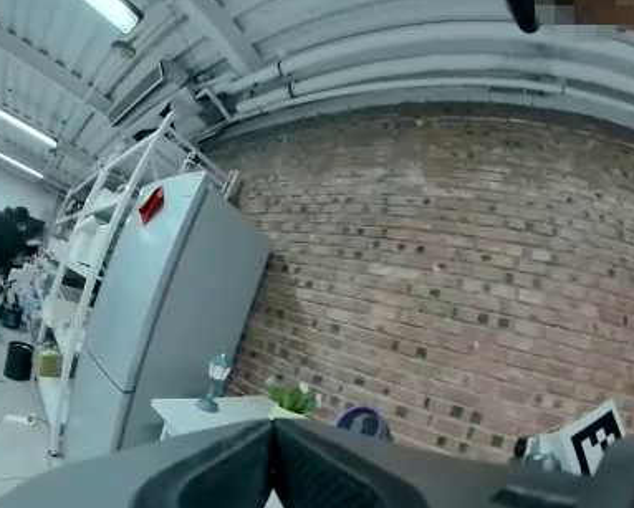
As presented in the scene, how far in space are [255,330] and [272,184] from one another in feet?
2.992

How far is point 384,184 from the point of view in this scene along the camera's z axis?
1.248 metres

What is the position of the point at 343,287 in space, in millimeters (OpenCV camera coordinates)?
(118, 143, 1104)

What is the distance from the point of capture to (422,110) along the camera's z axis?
4.508 feet

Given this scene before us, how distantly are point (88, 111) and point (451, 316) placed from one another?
159.20 inches

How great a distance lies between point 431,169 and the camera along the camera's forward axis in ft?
3.901

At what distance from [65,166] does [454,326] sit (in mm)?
5284

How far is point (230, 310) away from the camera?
1.037 meters

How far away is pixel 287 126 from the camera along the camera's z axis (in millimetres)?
1775

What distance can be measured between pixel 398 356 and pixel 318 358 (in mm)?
327

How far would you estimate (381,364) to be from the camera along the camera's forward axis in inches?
35.60

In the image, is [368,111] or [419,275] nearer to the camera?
[419,275]

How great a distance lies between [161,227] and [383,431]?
3.184 feet

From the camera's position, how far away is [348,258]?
1.152 metres

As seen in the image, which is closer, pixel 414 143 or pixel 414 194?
pixel 414 194

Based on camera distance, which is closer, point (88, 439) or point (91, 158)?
point (88, 439)

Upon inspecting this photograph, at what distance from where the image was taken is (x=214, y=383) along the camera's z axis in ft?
2.162

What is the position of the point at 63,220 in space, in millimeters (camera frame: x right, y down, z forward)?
(-2729, -509, 1938)

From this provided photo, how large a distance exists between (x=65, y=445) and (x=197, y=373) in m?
0.855

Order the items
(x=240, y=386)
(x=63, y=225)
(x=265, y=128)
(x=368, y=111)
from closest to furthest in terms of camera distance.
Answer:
(x=240, y=386) → (x=368, y=111) → (x=265, y=128) → (x=63, y=225)

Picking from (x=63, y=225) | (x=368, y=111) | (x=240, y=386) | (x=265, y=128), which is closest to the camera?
(x=240, y=386)

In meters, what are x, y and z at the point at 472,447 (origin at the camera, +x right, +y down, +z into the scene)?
(0.577, 0.631, 0.662)

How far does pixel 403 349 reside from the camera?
90.4cm
